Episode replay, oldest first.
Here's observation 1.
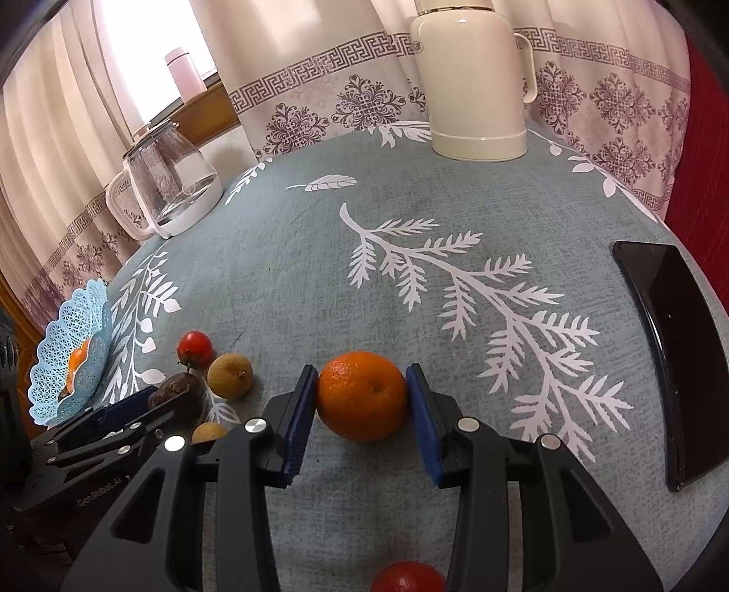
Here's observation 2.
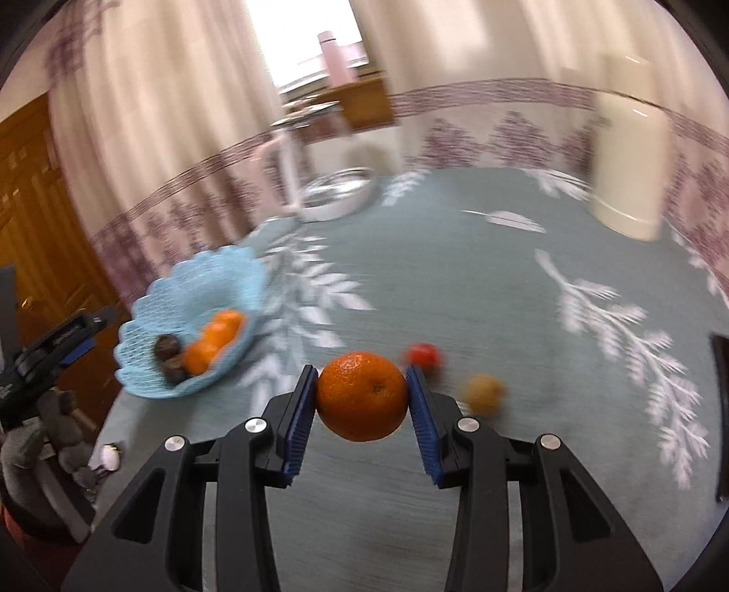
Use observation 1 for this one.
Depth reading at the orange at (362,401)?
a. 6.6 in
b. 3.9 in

b.

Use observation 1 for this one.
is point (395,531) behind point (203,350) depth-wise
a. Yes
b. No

b.

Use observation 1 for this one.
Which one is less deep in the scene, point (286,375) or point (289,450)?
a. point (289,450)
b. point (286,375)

a.

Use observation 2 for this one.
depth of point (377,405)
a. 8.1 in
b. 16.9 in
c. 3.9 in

c.

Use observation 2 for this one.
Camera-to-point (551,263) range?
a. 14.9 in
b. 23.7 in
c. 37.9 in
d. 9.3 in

d.

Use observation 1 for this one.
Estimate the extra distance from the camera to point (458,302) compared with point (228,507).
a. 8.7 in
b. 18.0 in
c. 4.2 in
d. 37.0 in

c.

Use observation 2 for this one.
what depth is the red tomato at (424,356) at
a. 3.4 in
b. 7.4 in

b.

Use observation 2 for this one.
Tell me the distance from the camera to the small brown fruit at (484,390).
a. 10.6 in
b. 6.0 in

b.

